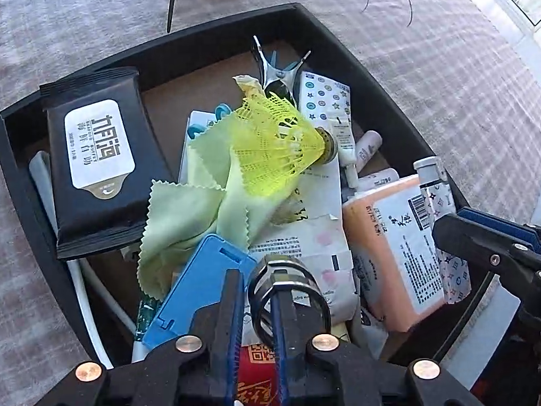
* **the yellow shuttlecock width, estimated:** 2.3 in.
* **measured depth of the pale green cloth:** 7.2 in.
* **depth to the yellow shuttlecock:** 8.2 in.
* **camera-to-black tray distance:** 7.9 in.
